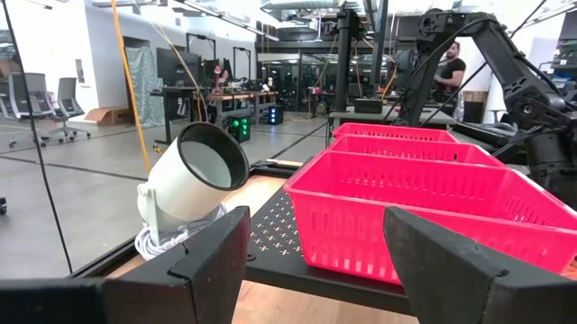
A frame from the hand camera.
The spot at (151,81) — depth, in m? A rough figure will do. Approximately 4.96 metres.
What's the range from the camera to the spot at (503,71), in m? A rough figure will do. Approximately 0.50 metres.
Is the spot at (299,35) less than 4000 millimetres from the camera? Nope.
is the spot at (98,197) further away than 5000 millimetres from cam Nope.
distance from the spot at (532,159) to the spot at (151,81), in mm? Approximately 5460 millimetres.
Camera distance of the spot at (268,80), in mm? Approximately 6047 millimetres.
